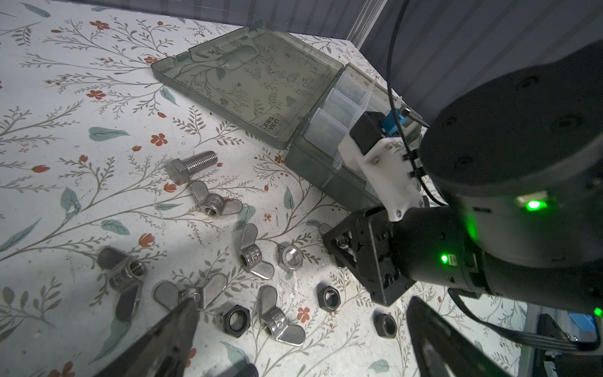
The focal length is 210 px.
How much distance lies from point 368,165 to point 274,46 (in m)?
0.386

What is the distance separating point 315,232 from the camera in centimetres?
26.5

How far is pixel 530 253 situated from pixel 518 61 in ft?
1.895

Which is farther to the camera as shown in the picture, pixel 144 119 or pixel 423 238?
pixel 144 119

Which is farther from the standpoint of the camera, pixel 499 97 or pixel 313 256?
pixel 313 256

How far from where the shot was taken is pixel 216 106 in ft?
0.885

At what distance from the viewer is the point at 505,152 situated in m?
0.085

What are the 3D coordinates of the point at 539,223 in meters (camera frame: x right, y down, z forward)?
(0.087, 0.012, 0.077)

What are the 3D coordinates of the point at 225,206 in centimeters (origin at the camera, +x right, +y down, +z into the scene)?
(-8.1, 1.8, 22.5)

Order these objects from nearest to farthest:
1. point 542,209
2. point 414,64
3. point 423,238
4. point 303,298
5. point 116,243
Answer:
point 542,209, point 423,238, point 116,243, point 303,298, point 414,64

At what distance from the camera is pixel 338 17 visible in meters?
0.599

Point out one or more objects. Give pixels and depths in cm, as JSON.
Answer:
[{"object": "silver screw", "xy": [190, 165], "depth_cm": 22.2}]

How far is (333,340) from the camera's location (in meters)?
0.211

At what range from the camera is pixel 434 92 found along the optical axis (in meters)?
0.576

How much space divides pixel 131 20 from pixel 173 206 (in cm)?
29.8

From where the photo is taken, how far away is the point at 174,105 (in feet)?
0.892

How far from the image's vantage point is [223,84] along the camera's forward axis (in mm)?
327

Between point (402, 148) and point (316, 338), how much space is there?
18.5 centimetres
